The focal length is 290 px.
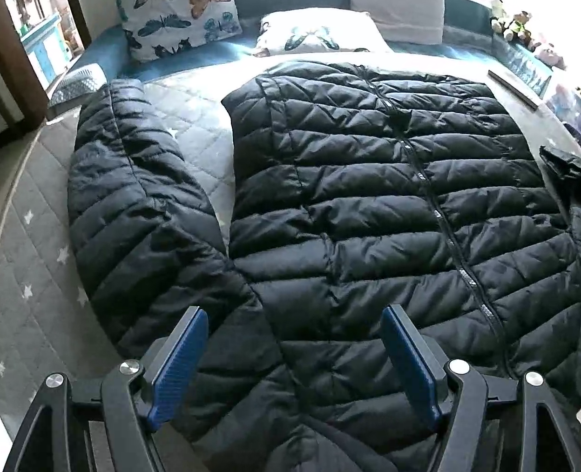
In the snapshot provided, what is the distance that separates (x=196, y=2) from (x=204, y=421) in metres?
1.990

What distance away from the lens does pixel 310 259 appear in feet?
0.746

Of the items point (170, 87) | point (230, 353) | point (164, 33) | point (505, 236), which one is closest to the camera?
point (230, 353)

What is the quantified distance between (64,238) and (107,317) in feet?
0.700

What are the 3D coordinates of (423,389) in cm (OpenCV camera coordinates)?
(3.9, 4.5, 6.8)

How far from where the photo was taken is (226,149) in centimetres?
36.9

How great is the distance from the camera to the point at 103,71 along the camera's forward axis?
3.317 ft

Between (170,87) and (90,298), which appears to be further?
(170,87)

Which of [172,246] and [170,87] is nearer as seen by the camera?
[172,246]

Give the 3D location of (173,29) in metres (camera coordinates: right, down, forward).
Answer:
(-0.741, -1.296, 1.337)

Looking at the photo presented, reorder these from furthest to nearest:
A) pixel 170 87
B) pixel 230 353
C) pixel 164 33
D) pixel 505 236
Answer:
pixel 164 33 → pixel 170 87 → pixel 505 236 → pixel 230 353

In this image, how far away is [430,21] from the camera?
57.77 inches

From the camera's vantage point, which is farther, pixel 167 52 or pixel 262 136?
pixel 167 52

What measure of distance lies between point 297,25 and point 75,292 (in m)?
1.637

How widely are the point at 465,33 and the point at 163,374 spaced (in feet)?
9.216

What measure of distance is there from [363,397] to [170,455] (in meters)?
0.169

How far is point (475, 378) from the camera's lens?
0.063 metres

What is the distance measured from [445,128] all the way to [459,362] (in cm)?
37.9

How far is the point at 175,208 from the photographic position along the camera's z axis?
0.244 m

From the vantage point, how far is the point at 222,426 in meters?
0.155

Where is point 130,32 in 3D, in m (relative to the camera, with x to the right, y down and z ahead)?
(-1.026, -1.284, 1.257)

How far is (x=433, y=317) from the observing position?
0.215 m

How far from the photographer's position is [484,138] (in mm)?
341
